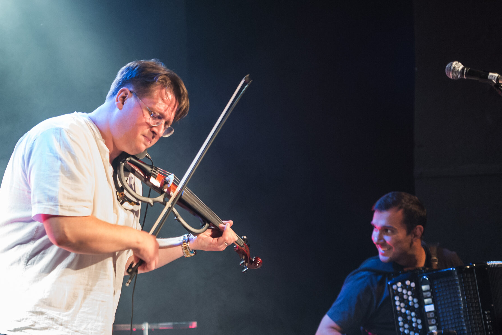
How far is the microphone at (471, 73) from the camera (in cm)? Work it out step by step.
Opposite edges: (445, 69), (501, 75)
Actual size across the line of sight ≈ 16.3 cm
Size in the image = √((501 − 445)² + (75 − 69)²) = 56 px
Focal length ≈ 2400 px
Distance from the camera = focal length × actual size / size in the image = 2400 × 16.3 / 56 = 698.6 cm
